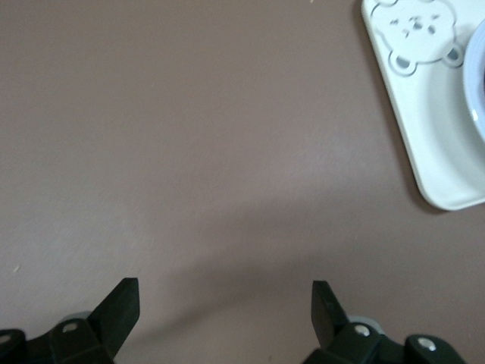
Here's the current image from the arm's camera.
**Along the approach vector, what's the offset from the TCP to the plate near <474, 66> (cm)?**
Something like 15.7 centimeters.

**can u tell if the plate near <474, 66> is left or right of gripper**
Right, I think.

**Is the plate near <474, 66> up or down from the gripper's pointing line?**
It's up in the gripper's frame.

